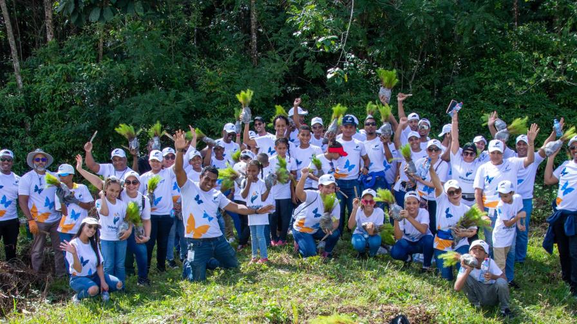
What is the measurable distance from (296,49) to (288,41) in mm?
414

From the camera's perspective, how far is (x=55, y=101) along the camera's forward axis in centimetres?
1441

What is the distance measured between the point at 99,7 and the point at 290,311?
404cm

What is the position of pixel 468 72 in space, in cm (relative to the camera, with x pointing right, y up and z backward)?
(451, 223, -1452)

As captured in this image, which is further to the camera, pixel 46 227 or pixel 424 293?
pixel 46 227

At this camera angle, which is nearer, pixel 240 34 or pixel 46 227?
pixel 46 227

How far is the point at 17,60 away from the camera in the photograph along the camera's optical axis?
562 inches

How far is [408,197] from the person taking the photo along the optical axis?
27.1 ft

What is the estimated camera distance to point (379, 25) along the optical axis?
14203mm

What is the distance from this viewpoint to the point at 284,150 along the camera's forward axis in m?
9.27

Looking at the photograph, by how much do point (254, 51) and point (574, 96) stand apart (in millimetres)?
8064

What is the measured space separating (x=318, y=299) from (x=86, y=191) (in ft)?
12.8

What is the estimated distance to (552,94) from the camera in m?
14.3

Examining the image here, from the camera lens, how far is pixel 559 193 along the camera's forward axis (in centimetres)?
818

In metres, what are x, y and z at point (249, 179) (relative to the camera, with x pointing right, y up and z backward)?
(-0.57, -0.26, -8.48)

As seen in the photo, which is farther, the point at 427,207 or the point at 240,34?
the point at 240,34

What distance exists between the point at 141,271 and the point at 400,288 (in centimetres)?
361

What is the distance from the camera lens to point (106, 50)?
15.2 meters

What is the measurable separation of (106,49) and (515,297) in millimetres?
11756

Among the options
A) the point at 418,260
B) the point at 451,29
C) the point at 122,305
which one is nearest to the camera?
the point at 122,305

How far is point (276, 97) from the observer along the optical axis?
50.6ft

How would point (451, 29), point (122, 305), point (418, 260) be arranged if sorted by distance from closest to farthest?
1. point (122, 305)
2. point (418, 260)
3. point (451, 29)

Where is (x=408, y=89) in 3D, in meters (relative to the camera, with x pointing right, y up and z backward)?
(3.05, 1.86, -14.74)
